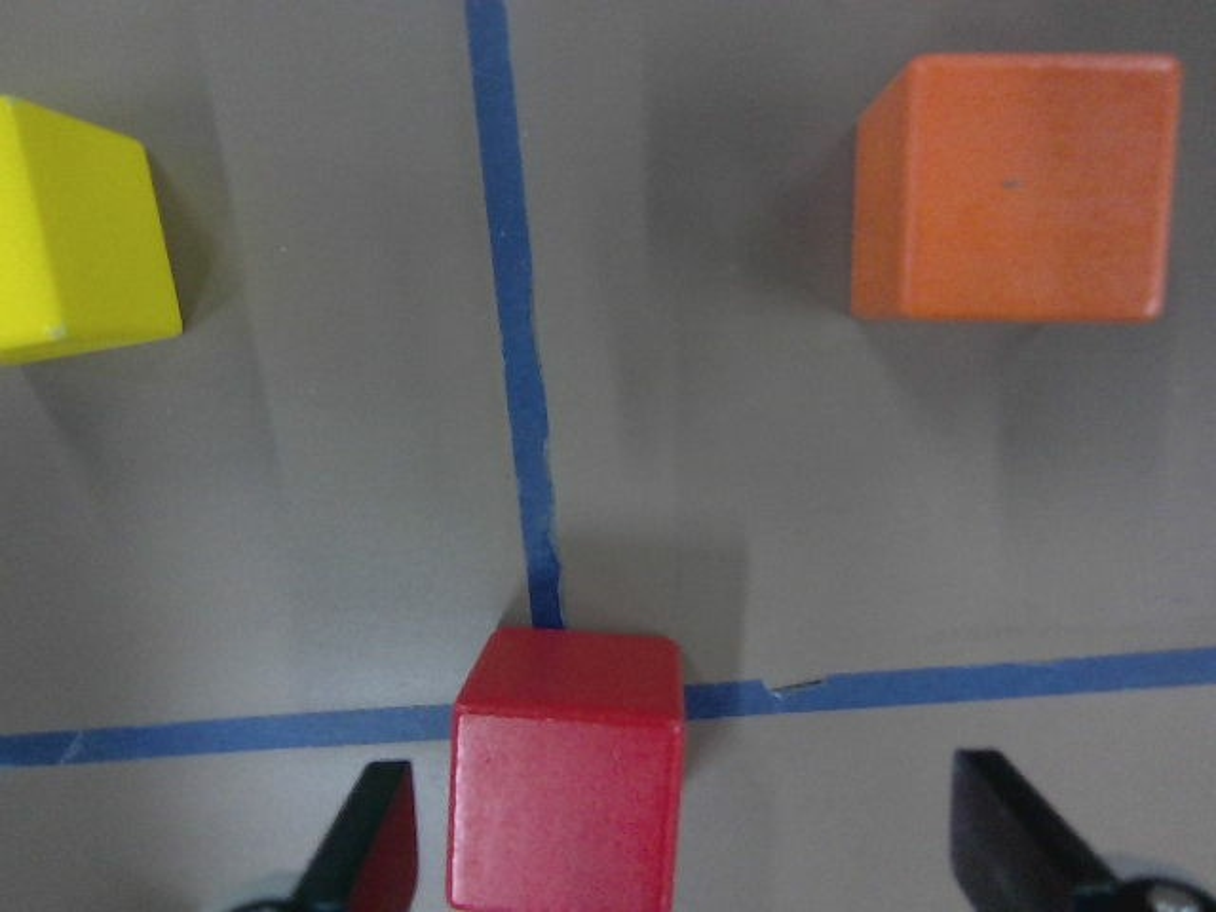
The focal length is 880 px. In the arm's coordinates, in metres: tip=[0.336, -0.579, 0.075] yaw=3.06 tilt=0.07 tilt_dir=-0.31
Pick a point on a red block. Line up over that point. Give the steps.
Red block: at (567, 726)
Going straight down, the gripper lands at: (678, 728)
Offset right in the image ≈ -0.023 m
Offset up in the image ≈ 0.001 m
Image right, in the arm's axes = (cos(yaw), sin(yaw)) = (cos(3.06), sin(3.06)) = (-0.997, 0.082)
Image up, in the arm's axes = (-sin(yaw), cos(yaw)) = (-0.082, -0.997)
Move = offset right · image right + offset up · image up = -0.023 · (-0.997, 0.082) + 0.001 · (-0.082, -0.997) = (0.023, -0.003) m
Target = tip + move = (0.336, -0.579) + (0.023, -0.003) = (0.359, -0.582) m
Distance to move = √(0.023² + (-0.003)²) = 0.023 m
Lined up before the move (within 0.02 m)? 0.023 ≥ 0.02, so no
